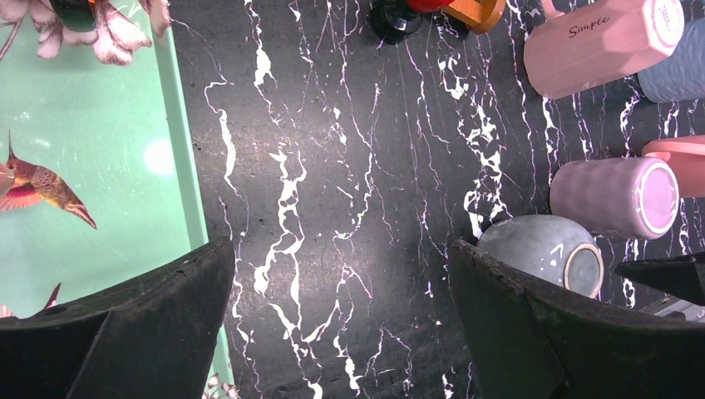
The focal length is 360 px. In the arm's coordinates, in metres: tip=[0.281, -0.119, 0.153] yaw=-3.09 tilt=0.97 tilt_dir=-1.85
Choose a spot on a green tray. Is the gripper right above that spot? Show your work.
Green tray: pixel (94, 115)
Going straight down, the gripper lands at: (264, 228)
Gap right in the image ≈ -0.109 m
Gap up in the image ≈ 0.073 m
Image right, in the arm's axes = (cos(yaw), sin(yaw)) = (cos(-3.09), sin(-3.09)) = (-0.999, -0.052)
Image up, in the arm's axes = (-sin(yaw), cos(yaw)) = (0.052, -0.999)
Move = gap right * image right + gap up * image up = -0.109 * (-0.999, -0.052) + 0.073 * (0.052, -0.999) = (0.113, -0.067) m
New position = tip + move = (0.281, -0.119) + (0.113, -0.067) = (0.394, -0.186) m
Length of the move = sqrt(0.113^2 + (-0.067)^2) = 0.131 m
Lined up (within 0.02 m)? 0.131 >= 0.02, so no
